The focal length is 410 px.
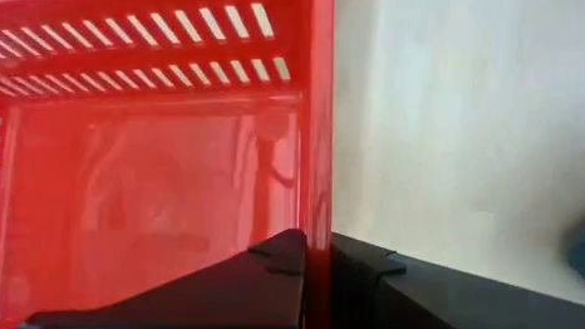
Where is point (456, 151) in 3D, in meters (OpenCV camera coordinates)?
(0.114, -0.009, 0.291)

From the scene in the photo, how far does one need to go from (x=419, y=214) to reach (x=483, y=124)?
76mm

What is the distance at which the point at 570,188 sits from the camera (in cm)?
27.6

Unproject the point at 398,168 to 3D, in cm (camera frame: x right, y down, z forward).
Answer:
(7.6, 0.3, 29.7)

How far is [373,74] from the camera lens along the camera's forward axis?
30.6cm

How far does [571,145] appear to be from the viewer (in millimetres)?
278

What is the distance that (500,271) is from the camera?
28.0 cm

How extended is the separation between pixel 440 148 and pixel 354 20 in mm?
114

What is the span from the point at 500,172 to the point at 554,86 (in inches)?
2.67

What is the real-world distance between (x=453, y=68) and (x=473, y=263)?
0.137 metres

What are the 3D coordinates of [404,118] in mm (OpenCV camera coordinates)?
(81, -33, 299)

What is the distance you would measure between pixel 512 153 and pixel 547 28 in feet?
0.292

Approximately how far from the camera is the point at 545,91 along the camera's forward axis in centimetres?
28.4

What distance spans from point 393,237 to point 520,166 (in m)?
0.098

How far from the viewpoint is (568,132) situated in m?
0.280

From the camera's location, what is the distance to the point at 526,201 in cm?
28.0

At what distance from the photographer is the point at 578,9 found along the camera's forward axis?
285 millimetres

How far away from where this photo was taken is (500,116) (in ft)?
0.944
